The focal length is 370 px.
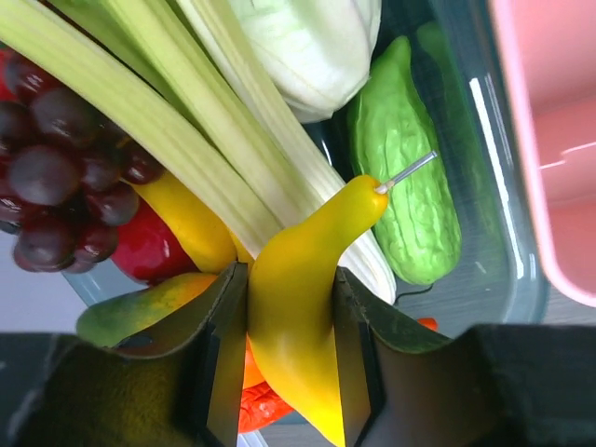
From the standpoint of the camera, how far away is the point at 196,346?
2.67 inches

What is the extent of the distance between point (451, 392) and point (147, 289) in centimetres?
17.8

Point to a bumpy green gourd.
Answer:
(411, 177)

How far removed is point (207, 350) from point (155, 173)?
10.7 centimetres

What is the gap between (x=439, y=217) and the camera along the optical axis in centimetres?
18.7

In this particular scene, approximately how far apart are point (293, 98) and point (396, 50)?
0.192ft

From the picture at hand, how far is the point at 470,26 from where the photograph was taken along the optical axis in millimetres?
122

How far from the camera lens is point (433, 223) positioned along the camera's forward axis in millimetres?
187

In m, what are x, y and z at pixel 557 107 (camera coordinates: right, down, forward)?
(0.133, -0.061, 0.186)

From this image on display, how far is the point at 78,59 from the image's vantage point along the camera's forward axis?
0.339 feet

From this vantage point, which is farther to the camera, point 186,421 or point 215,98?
point 215,98

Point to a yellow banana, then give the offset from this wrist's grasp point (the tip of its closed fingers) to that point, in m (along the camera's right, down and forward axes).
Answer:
(298, 317), offset (0.003, 0.012, -0.027)

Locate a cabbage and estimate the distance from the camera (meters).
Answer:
(307, 47), 0.140 meters

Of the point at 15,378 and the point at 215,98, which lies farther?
the point at 215,98

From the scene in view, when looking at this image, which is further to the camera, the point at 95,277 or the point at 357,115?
the point at 95,277

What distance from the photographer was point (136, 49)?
0.110 meters

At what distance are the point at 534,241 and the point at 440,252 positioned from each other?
0.177 feet

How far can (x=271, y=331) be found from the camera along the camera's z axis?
4.88 inches

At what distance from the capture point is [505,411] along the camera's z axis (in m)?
0.032

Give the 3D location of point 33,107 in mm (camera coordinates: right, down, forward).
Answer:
(-85, -38, 116)
